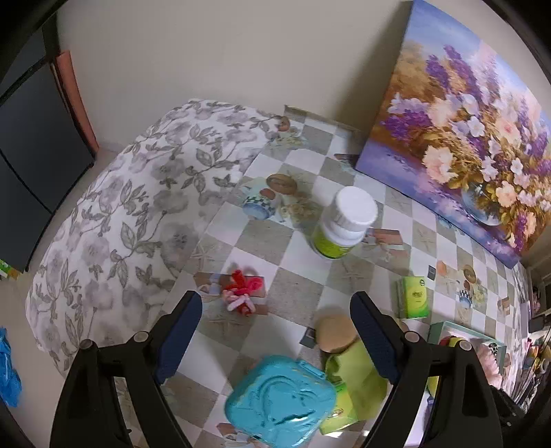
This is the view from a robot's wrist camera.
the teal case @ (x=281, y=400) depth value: 0.134 m
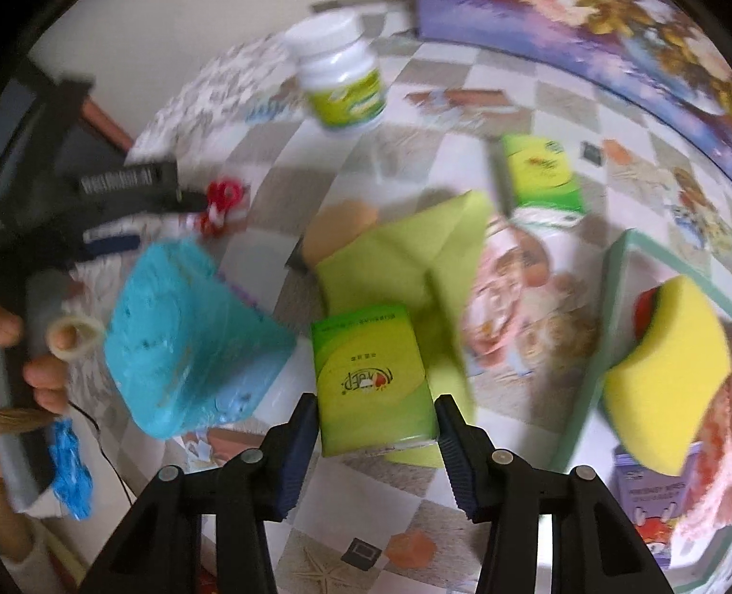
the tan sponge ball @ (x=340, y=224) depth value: 0.168 m
